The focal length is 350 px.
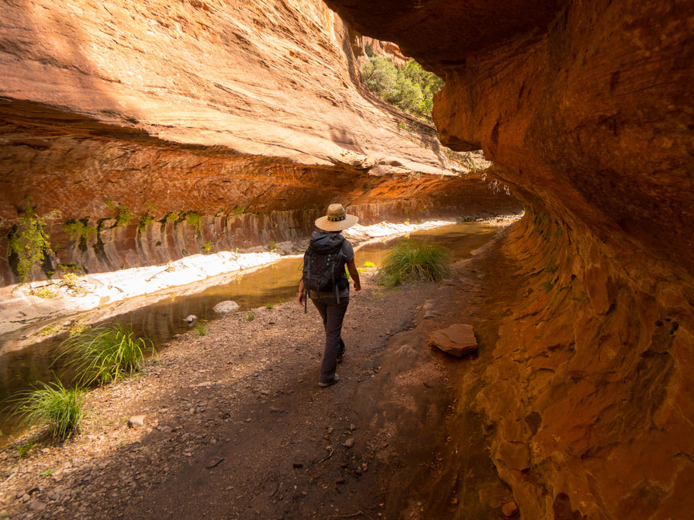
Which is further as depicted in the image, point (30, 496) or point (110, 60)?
point (110, 60)

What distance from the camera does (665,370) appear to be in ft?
4.76

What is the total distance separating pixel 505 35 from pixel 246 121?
24.5 feet

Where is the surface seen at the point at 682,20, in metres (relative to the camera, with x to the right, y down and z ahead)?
(0.84, -0.60, 0.87)

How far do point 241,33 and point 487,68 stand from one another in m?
8.18

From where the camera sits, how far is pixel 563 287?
3.17 meters

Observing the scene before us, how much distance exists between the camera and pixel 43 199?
700 centimetres

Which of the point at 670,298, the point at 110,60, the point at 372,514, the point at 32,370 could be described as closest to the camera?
the point at 670,298

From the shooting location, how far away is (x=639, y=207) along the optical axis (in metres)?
1.28

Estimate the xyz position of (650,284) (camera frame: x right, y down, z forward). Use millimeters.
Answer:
(1401, 112, 1594)

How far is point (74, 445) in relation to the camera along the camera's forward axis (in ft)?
9.74

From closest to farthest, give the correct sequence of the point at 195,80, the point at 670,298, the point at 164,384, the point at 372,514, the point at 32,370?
1. the point at 670,298
2. the point at 372,514
3. the point at 164,384
4. the point at 32,370
5. the point at 195,80

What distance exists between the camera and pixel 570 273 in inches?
128

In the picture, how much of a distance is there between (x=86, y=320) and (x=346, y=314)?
15.9 feet

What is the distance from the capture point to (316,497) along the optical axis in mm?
2312

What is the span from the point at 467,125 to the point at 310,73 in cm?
889

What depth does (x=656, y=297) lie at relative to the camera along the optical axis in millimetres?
1563

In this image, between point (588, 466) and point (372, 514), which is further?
point (372, 514)

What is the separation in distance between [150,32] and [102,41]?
1244 millimetres

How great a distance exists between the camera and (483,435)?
2.34m

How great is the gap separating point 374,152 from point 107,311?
33.1 feet

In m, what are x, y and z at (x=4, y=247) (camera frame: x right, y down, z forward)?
(-6.53, -0.23, 6.60)

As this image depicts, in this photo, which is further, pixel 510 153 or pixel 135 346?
pixel 135 346
